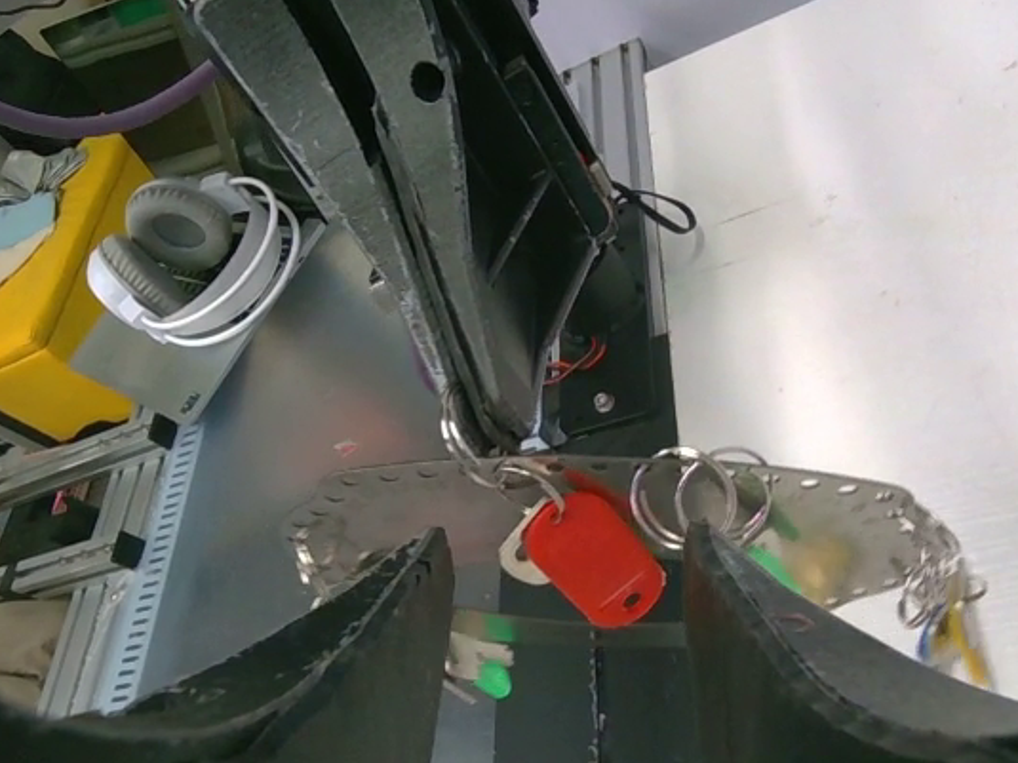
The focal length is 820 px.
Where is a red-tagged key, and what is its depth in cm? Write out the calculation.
Location: (587, 548)
Edge pixels: (546, 506), (645, 612)
Apparent size = √((645 − 546)² + (612 − 506)²) = 145 px
Physical size ≈ 3.3 cm
Depth = focal length × physical size ÷ apparent size = 820 × 3.3 ÷ 145 = 18.7 cm
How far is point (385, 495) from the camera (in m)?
0.184
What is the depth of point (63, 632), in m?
0.721
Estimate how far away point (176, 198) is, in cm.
80.9
